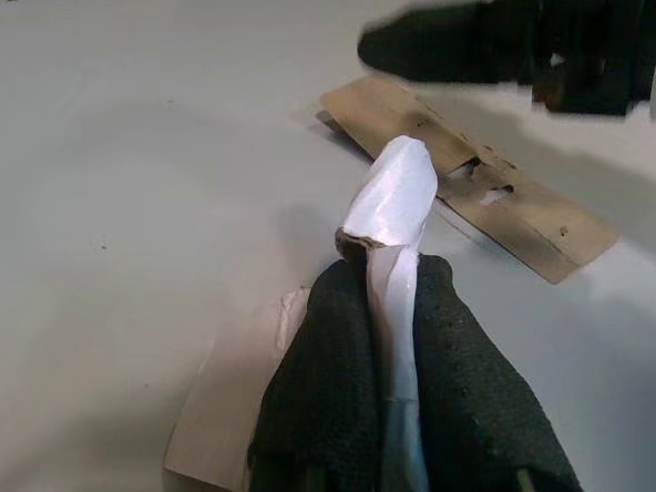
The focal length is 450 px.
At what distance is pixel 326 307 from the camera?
7.1cm

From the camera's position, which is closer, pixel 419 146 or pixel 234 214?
pixel 419 146

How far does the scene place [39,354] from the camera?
0.146m

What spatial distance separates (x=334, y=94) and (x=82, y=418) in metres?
0.219

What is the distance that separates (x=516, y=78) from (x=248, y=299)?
125mm

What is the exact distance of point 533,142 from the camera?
26.5 centimetres

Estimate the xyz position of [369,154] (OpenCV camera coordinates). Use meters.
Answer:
(0.023, -0.050, 0.248)

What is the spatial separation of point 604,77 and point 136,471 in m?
0.181

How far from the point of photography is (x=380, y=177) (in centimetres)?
9.3

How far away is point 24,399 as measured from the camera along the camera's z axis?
0.440ft

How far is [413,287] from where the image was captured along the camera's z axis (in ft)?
0.233

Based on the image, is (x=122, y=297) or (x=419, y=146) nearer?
(x=419, y=146)

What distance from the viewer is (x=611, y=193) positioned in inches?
9.09

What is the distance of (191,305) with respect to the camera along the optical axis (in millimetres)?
163

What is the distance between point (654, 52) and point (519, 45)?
39 mm

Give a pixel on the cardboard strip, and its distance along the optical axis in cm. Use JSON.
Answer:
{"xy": [471, 191], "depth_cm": 22.4}

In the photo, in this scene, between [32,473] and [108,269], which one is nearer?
[32,473]

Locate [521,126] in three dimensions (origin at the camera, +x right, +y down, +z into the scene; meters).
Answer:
(0.120, -0.074, 0.277)
